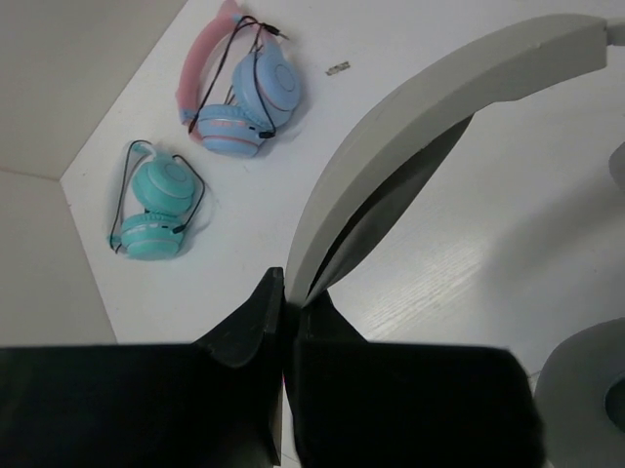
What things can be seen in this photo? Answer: Headphones with thin black cables, a white surface, a curved grey band, and dark gripper fingers.
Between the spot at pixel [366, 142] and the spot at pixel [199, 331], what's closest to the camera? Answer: spot at pixel [366, 142]
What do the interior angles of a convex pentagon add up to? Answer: They add up to 540 degrees.
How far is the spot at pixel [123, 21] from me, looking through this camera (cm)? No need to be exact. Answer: 59
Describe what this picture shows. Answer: A wrist camera looks down at a white surface with a teal pair of headphones and a pink and blue pair, while dark gripper fingers meet a curved grey band in the foreground.
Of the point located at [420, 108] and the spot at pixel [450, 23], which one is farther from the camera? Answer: spot at pixel [450, 23]
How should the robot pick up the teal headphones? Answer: Gently, without snagging the cable.
